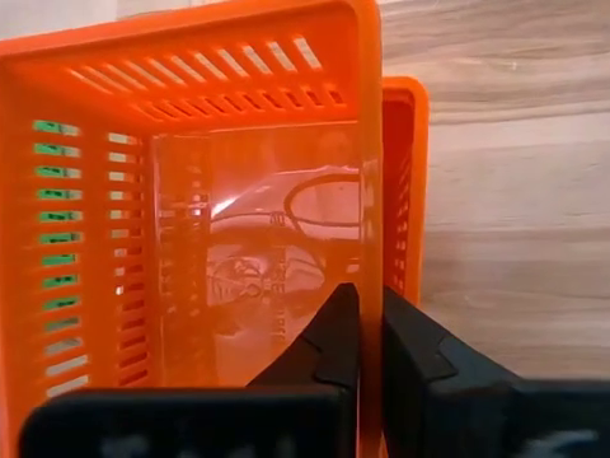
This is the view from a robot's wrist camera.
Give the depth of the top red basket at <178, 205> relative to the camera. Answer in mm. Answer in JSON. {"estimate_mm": 174}
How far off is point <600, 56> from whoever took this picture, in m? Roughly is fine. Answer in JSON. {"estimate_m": 0.18}
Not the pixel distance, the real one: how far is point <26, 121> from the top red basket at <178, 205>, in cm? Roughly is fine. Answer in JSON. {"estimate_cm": 6}
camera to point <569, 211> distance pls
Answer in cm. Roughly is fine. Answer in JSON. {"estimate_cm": 18}
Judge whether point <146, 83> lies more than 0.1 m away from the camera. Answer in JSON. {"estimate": true}
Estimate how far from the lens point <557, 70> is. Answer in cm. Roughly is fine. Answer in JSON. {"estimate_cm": 18}
